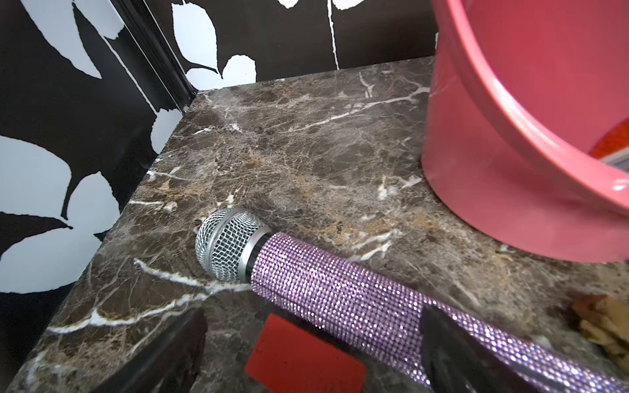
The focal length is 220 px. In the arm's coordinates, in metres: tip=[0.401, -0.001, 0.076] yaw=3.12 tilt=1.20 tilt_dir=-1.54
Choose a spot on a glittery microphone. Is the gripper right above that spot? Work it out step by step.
Glittery microphone: pixel (340, 292)
Spot straight below the gripper: (318, 332)
Offset right in the image ~ 0.014 m
Offset up in the image ~ 0.014 m
Image right, in the arm's axes = (cos(yaw), sin(yaw)) = (cos(3.12), sin(3.12)) = (-1.000, 0.022)
Image up, in the arm's axes = (-sin(yaw), cos(yaw)) = (-0.022, -1.000)
Move = offset right * image right + offset up * image up = 0.014 * (-1.000, 0.022) + 0.014 * (-0.022, -1.000) = (-0.014, -0.014) m
New position = tip + move = (0.401, -0.001) + (-0.014, -0.014) = (0.387, -0.015) m
Length of the move = sqrt((-0.014)**2 + (-0.014)**2) = 0.01980 m
Lined up (within 0.02 m)? 0.01980 < 0.02, so yes
